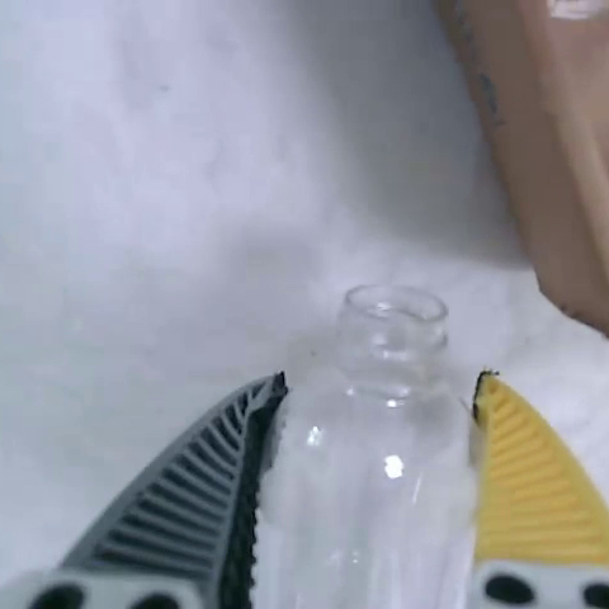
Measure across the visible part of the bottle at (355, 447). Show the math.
True size ≈ 3.7 cm
Endpoints: (275, 447), (472, 447)
Apparent size = 472 - 275 = 197 px
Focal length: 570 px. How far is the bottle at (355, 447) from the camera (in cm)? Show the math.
Depth = focal length * true size / apparent size = 570 * 3.7 / 197 = 10.7 cm
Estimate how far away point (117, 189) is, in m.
0.150
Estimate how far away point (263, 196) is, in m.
0.147
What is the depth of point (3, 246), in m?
0.156
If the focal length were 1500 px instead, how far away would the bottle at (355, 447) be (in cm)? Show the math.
Depth = focal length * true size / apparent size = 1500 * 3.7 / 197 = 28.2 cm
